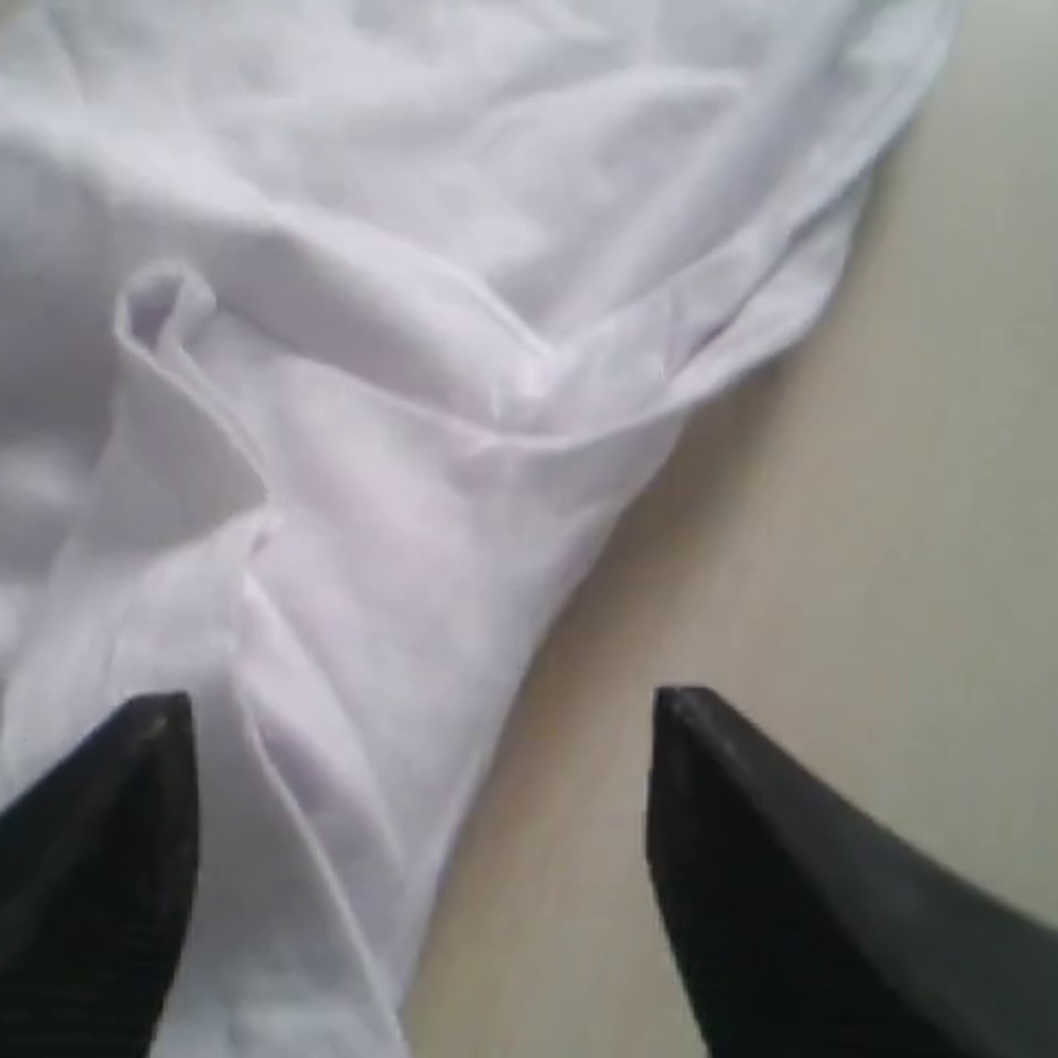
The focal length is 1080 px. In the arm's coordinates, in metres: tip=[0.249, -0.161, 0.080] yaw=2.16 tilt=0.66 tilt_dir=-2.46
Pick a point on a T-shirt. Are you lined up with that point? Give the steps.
T-shirt: at (373, 331)
Going straight down, the gripper lands at: (446, 786)
Offset right in the picture ≈ -0.013 m
Offset up in the picture ≈ 0.080 m
Picture right, in the arm's axes = (cos(yaw), sin(yaw)) = (cos(2.16), sin(2.16)) = (-0.556, 0.831)
Picture up, in the arm's axes = (-sin(yaw), cos(yaw)) = (-0.831, -0.556)
Move = offset right × picture right + offset up × picture up = -0.013 × (-0.556, 0.831) + 0.080 × (-0.831, -0.556) = (-0.059, -0.055) m
Goal = tip + move = (0.249, -0.161) + (-0.059, -0.055) = (0.190, -0.216) m
Distance to move = √((-0.059)² + (-0.055)²) = 0.081 m
Lined up (within 0.02 m)? 0.081 ≥ 0.02, so no
